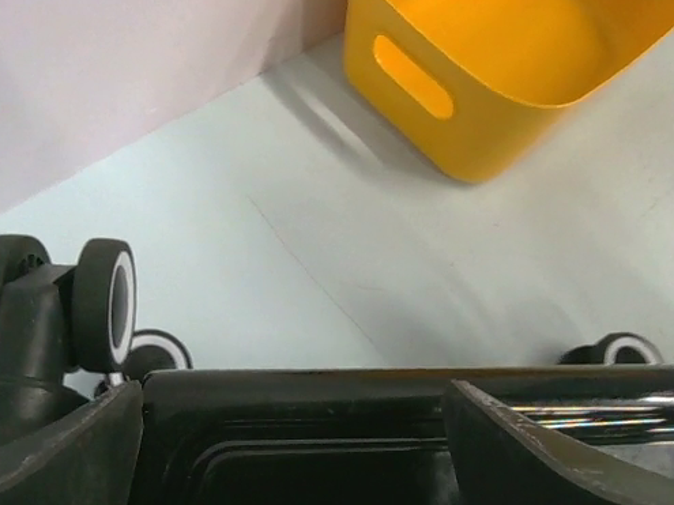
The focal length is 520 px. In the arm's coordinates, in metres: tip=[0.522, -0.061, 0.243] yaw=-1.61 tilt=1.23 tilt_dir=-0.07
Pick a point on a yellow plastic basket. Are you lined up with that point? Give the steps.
Yellow plastic basket: at (456, 105)
Going straight down, the gripper lands at: (283, 419)
Offset right in the image ≈ 0.118 m
Offset up in the image ≈ 0.212 m
Image right, in the arm's axes = (cos(yaw), sin(yaw)) = (cos(-1.61), sin(-1.61)) = (-0.039, -0.999)
Image up, in the arm's axes = (-sin(yaw), cos(yaw)) = (0.999, -0.039)
Move = offset right · image right + offset up · image up = 0.118 · (-0.039, -0.999) + 0.212 · (0.999, -0.039) = (0.207, -0.126) m
Target = tip + move = (0.522, -0.061) + (0.207, -0.126) = (0.729, -0.187) m
Length of the move = √(0.207² + (-0.126)²) = 0.242 m
Lined up (within 0.02 m)? 0.242 ≥ 0.02, so no
